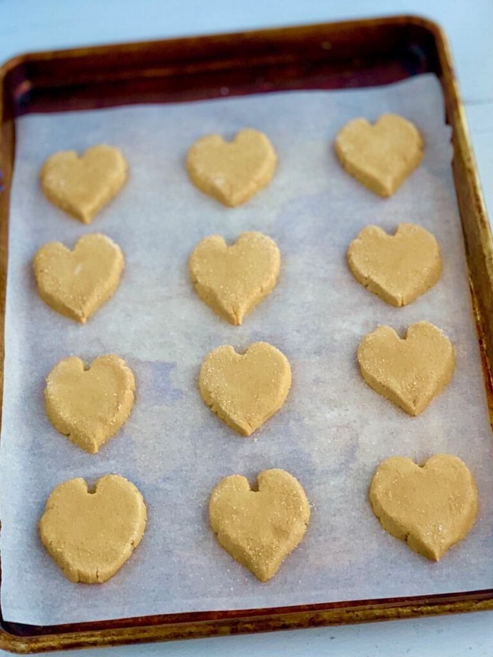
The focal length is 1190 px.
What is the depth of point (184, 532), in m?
0.736
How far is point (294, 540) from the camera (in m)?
0.724
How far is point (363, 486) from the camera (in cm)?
74.3
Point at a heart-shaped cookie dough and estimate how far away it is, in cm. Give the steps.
Position in the image: (259, 520)
Opposite edges: (257, 577), (264, 469)
Size in the image = √((264 - 257)² + (577 - 469)²) = 108 px
Physical size ≈ 6.6 cm
Distance from the camera = focal length · physical size / size in the image = 1190 · 6.6 / 108 = 72.7 cm
